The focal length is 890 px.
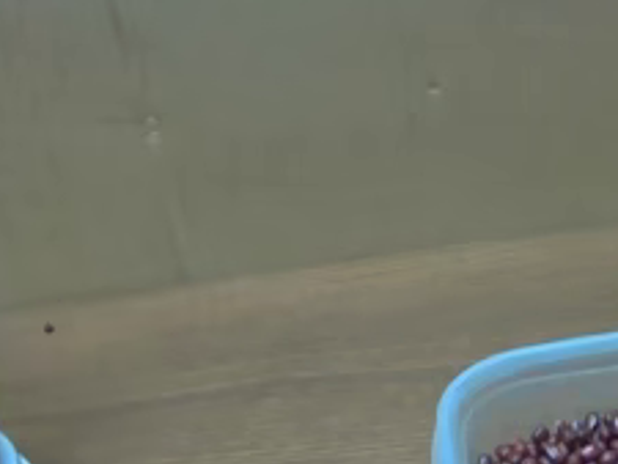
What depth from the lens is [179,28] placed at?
0.584 m

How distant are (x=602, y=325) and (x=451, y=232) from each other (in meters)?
0.157

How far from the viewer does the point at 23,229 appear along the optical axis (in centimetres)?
64.7

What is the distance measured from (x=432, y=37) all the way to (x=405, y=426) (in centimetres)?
26.1

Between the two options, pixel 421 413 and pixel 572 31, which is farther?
pixel 572 31

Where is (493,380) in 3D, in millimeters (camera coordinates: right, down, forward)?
(70, 56, 332)

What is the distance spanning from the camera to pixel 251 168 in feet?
2.018

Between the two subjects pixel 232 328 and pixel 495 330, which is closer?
pixel 495 330

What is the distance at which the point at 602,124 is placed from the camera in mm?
584

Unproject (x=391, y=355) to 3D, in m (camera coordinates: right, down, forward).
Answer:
(0.047, 0.070, 0.502)

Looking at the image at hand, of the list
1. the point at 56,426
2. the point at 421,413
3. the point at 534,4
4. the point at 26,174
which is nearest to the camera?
the point at 421,413

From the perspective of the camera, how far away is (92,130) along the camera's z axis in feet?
2.017

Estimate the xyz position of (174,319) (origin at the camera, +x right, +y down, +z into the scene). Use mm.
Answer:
(-90, 60, 600)

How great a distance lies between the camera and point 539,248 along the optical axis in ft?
1.942

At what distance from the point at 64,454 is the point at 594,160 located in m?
0.381

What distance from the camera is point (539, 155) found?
59.6 centimetres

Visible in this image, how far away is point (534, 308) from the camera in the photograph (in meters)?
0.518

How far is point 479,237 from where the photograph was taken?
0.620 m

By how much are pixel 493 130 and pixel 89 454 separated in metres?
0.326

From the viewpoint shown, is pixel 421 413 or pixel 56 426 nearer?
pixel 421 413

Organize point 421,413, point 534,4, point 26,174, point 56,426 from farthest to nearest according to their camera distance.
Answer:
point 26,174, point 534,4, point 56,426, point 421,413

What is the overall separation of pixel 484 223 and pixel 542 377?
0.949 feet

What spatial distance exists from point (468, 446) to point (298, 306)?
0.913 feet
